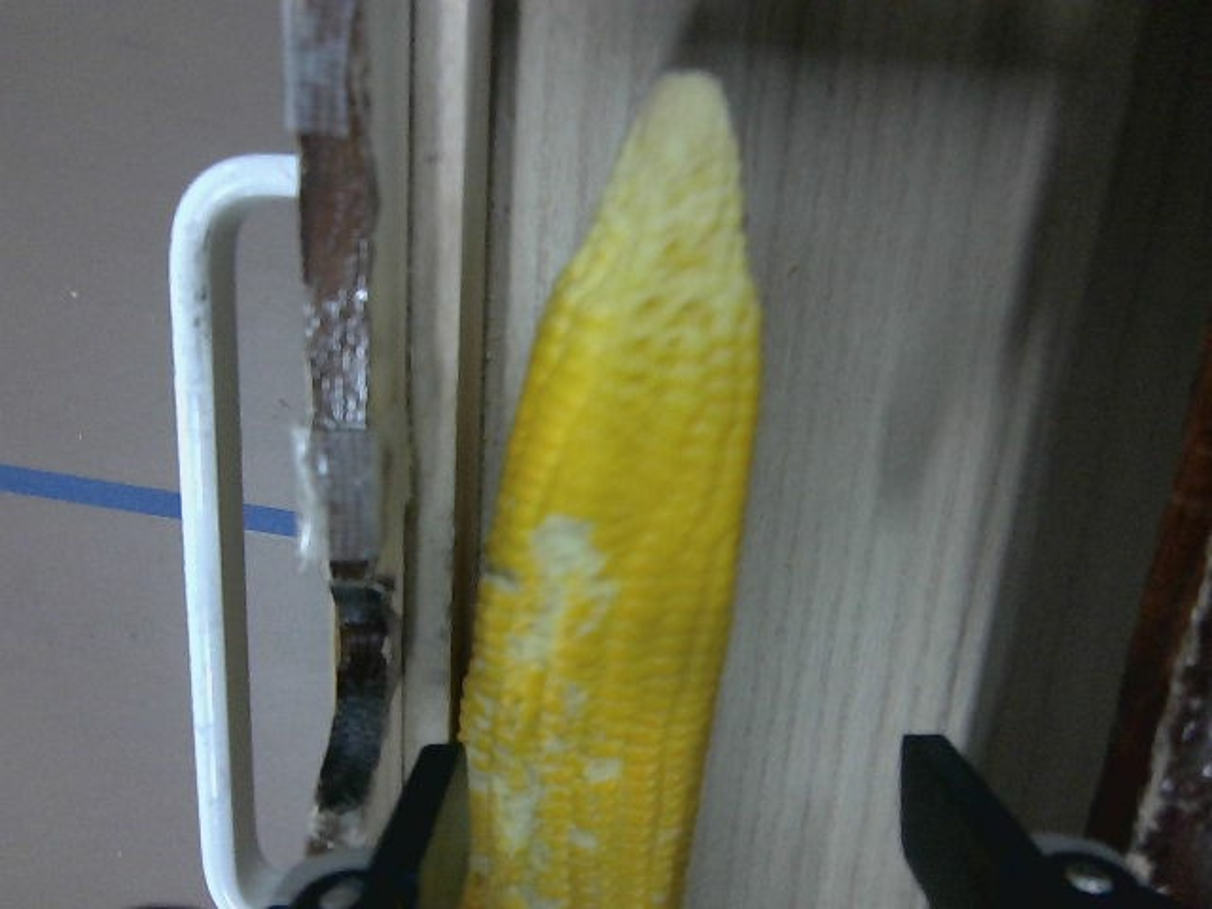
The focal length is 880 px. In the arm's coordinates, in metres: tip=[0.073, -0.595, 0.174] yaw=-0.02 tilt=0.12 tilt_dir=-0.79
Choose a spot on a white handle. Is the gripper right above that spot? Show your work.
White handle: pixel (241, 881)
Spot straight below the gripper: (669, 739)
Offset right in the image ~ -0.096 m
Offset up in the image ~ -0.047 m
Image right, in the arm's axes = (cos(yaw), sin(yaw)) = (cos(-0.02), sin(-0.02)) = (1.000, -0.020)
Image up, in the arm's axes = (-sin(yaw), cos(yaw)) = (0.020, 1.000)
Move = offset right * image right + offset up * image up = -0.096 * (1.000, -0.020) + (-0.047) * (0.020, 1.000) = (-0.097, -0.045) m
Target = tip + move = (0.073, -0.595) + (-0.097, -0.045) = (-0.024, -0.640) m
Distance to move = sqrt((-0.097)**2 + (-0.045)**2) = 0.107 m
Lined up (within 0.02 m)? 0.107 >= 0.02, so no
